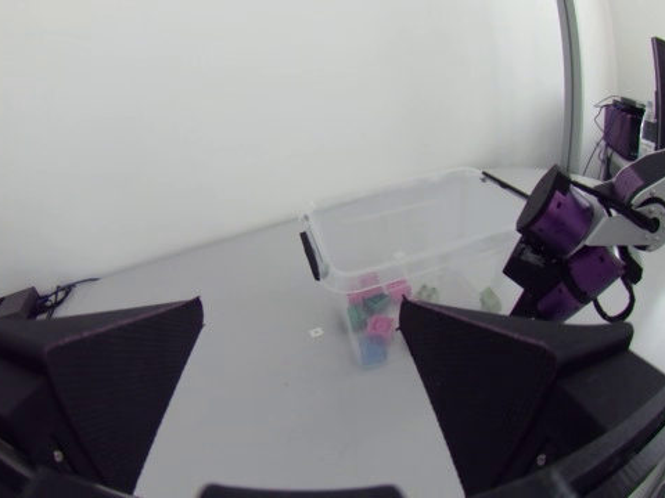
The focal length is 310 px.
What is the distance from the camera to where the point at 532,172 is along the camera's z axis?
2.774 ft

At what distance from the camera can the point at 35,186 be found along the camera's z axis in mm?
475

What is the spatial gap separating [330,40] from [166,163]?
46.7cm

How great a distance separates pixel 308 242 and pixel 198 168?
0.423 meters

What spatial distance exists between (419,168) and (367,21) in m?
0.428

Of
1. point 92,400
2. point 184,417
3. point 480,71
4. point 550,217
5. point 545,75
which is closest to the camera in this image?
point 92,400

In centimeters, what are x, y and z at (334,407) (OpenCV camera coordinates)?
(0.6, 19.1, 34.5)

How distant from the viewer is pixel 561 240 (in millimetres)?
219

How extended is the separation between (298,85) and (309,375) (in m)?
0.585

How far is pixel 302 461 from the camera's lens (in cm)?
28.6

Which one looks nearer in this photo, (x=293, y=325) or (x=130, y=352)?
(x=130, y=352)

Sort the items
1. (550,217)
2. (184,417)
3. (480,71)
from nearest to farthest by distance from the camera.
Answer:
(550,217) → (184,417) → (480,71)

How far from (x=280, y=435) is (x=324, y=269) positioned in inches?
8.11

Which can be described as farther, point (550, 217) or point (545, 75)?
point (545, 75)

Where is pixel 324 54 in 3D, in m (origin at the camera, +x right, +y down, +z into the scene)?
(-0.008, -0.440, 0.615)

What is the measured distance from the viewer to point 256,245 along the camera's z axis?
691mm

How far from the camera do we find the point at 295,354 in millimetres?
423

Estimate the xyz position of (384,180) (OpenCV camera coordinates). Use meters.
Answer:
(0.143, -0.184, 0.831)

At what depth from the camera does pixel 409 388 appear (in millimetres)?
353

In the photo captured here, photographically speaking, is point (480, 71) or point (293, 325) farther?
point (480, 71)

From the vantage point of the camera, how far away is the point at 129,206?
605mm

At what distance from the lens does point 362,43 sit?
2.072ft

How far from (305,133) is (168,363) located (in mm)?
684
